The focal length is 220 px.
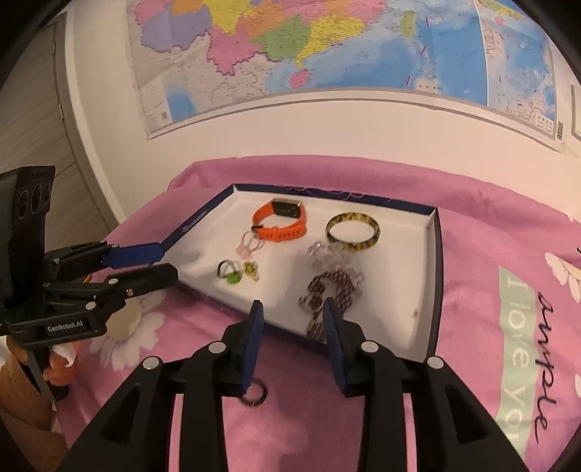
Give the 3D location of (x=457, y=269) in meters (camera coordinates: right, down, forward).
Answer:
(0.170, 0.018, 0.181)

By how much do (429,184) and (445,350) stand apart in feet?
0.759

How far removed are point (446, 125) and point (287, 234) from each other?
0.878 ft

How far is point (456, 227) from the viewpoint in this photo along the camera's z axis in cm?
21.3

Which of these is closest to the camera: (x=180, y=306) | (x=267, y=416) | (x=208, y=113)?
(x=267, y=416)

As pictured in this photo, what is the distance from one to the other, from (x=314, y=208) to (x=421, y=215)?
137 millimetres

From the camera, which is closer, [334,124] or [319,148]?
[334,124]

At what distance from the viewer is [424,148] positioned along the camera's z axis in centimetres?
25.3

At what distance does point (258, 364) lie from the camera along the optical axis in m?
0.155

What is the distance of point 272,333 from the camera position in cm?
16.0

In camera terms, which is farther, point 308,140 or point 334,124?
point 308,140

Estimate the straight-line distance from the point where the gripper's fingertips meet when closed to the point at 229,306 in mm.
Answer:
62

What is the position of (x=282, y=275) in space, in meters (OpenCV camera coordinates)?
(-0.009, 0.023, 0.219)

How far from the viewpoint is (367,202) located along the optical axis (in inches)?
10.04

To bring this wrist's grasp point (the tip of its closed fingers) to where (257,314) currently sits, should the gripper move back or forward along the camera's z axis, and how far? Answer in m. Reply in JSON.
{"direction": "back", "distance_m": 0.023}

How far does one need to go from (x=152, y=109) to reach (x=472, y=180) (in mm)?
731

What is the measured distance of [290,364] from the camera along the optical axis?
0.151 meters

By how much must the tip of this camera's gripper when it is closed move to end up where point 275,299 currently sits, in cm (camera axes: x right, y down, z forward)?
(-1.6, 0.7, 7.0)

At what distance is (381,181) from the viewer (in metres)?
0.298

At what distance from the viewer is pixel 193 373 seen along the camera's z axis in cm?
6.1

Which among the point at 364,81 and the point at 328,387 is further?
the point at 364,81

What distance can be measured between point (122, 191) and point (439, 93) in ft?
4.181

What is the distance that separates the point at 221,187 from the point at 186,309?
0.294 metres

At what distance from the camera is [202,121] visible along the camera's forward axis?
40.1 centimetres

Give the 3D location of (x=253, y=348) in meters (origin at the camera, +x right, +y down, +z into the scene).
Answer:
(-0.016, 0.041, 0.087)

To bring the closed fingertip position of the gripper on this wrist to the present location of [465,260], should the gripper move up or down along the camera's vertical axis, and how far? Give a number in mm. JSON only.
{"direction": "up", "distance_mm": 27}

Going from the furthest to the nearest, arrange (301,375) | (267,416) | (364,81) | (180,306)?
(364,81), (180,306), (301,375), (267,416)
